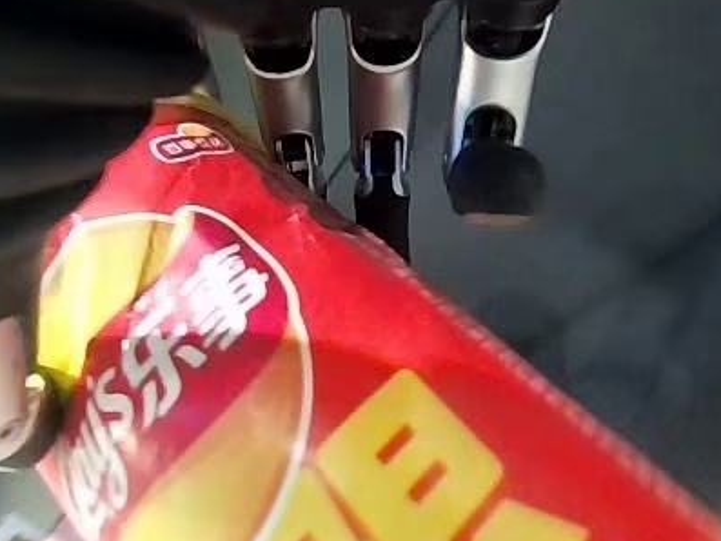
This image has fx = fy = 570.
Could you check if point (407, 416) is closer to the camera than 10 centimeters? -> yes
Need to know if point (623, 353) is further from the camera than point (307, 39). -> yes
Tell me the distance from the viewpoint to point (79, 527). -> 8.9 centimeters
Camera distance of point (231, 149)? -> 11.3 centimeters
